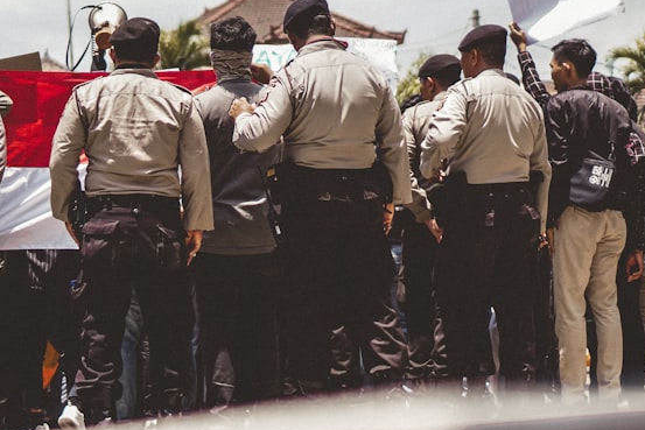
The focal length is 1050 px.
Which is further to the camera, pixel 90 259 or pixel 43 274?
pixel 43 274

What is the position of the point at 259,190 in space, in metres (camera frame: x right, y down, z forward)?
(-0.30, -0.11, 4.93)

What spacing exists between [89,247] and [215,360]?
0.83 m

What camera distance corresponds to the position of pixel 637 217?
19.5ft

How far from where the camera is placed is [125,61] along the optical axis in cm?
472

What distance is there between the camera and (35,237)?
6.13 m

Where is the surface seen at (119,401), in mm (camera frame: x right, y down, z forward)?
(-1054, 968, 5456)

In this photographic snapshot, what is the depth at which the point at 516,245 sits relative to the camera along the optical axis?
199 inches

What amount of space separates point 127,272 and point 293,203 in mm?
778

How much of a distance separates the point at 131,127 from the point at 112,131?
0.27ft

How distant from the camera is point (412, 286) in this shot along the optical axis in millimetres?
5914

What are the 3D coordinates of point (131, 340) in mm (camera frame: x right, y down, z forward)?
(-997, 657, 5468)

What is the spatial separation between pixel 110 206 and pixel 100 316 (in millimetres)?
472

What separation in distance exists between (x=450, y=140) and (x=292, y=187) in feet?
2.72

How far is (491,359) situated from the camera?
5132 millimetres

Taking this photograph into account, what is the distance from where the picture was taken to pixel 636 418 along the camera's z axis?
0.43 meters

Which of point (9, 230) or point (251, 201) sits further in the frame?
point (9, 230)

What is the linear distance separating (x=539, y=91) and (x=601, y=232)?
840 millimetres

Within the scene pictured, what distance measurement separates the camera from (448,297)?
5050mm

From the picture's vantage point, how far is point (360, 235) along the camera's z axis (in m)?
4.60
